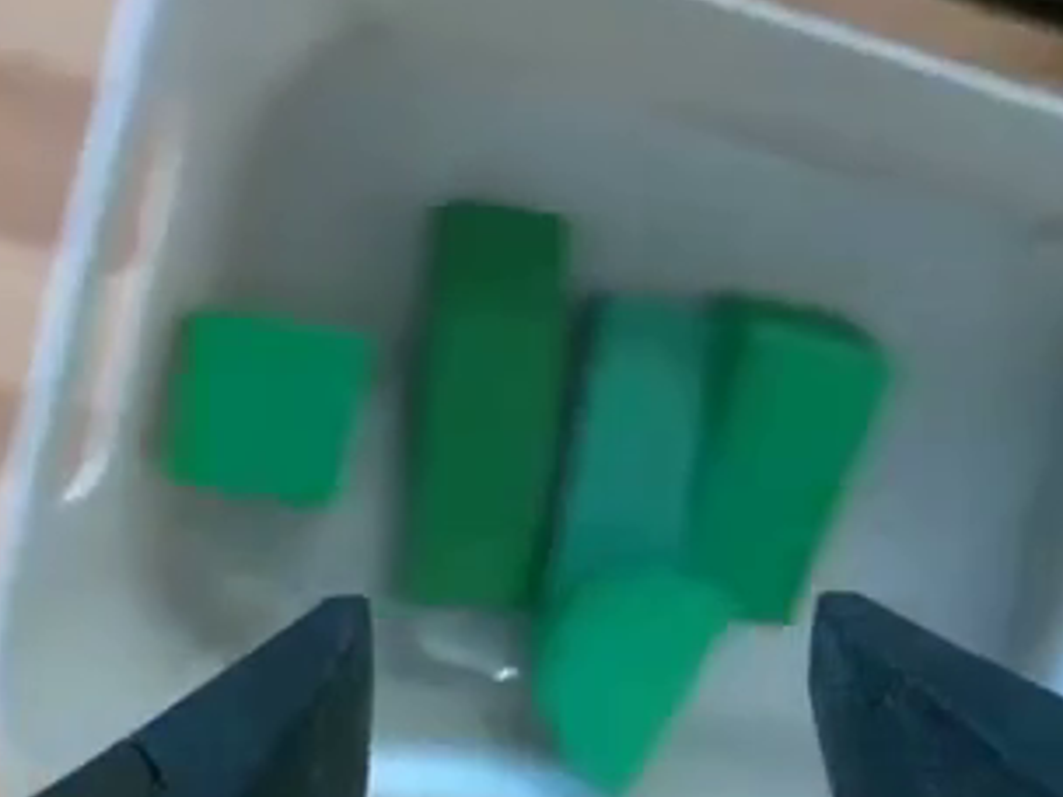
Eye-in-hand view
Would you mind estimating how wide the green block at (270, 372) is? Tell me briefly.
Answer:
For the green block at (270, 372), the width is 3.2 cm.
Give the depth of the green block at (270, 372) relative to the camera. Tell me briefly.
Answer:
From the lens, the green block at (270, 372) is about 19.5 cm away.
